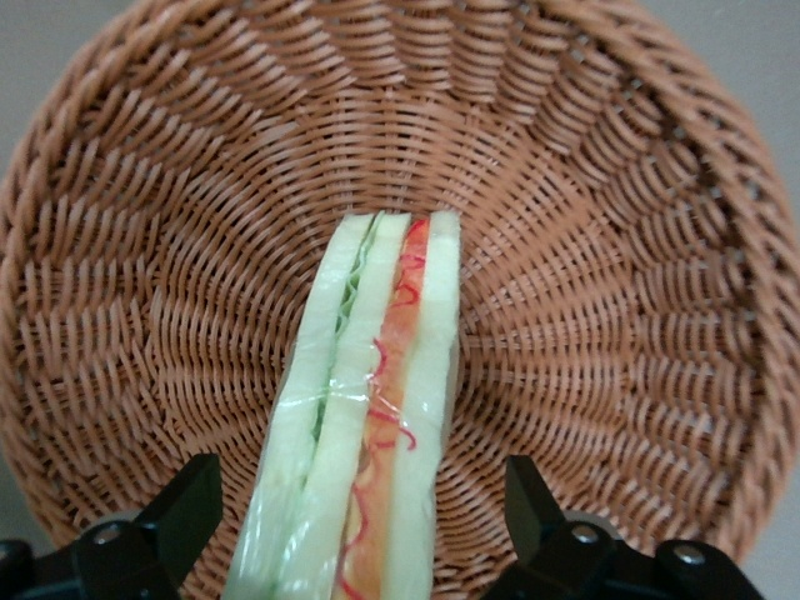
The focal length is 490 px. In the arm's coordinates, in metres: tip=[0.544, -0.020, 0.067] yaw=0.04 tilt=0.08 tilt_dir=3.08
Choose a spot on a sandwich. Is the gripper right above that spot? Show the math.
Sandwich: at (375, 414)
Spot straight below the gripper: (367, 461)
Error right in the image ≈ 0.007 m
Error up in the image ≈ 0.026 m
Image right, in the arm's axes = (cos(yaw), sin(yaw)) = (cos(0.04), sin(0.04)) = (0.999, 0.040)
Image up, in the arm's axes = (-sin(yaw), cos(yaw)) = (-0.040, 0.999)
Move = error right × image right + error up × image up = 0.007 × (0.999, 0.040) + 0.026 × (-0.040, 0.999) = (0.006, 0.026) m
Target = tip + move = (0.544, -0.020) + (0.006, 0.026) = (0.550, 0.006) m
Length of the move = √(0.006² + 0.026²) = 0.027 m
Lined up (within 0.02 m)? 0.027 ≥ 0.02, so no
